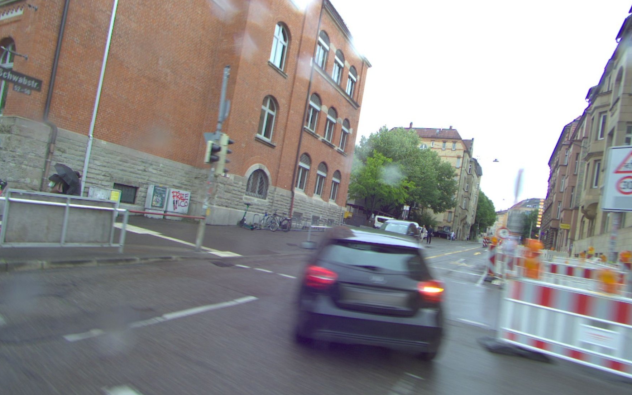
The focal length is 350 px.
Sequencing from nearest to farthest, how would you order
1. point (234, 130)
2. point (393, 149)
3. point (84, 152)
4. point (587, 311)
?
point (587, 311) → point (84, 152) → point (234, 130) → point (393, 149)

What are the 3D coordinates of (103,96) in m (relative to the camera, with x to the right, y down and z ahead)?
(-8.46, -3.86, 14.53)

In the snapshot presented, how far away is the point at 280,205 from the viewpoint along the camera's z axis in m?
22.6

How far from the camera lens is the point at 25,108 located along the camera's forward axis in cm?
1239

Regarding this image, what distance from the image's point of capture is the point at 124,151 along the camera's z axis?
15402mm

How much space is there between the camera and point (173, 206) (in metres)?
17.2

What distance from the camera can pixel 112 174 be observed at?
15048 millimetres

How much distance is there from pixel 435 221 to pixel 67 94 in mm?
61131

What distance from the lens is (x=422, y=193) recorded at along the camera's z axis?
4762 centimetres

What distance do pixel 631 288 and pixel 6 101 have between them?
20.5m

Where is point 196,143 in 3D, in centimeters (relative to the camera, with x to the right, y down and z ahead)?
(-621, -268, 1871)

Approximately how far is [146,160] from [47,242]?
10.4 meters

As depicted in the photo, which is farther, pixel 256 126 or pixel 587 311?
pixel 256 126

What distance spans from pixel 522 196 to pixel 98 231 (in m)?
7.83

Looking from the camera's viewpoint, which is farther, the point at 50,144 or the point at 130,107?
the point at 130,107

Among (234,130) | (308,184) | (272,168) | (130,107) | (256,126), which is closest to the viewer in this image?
(130,107)

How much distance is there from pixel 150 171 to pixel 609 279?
17413mm

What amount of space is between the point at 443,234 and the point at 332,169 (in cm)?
4093

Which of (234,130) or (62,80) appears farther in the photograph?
(234,130)

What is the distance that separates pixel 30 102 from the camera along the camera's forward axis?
1225cm

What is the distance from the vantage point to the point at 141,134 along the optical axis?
16.0 metres

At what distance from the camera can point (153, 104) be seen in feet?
53.8

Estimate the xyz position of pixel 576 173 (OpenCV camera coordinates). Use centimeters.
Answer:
(2717, -238, 3630)
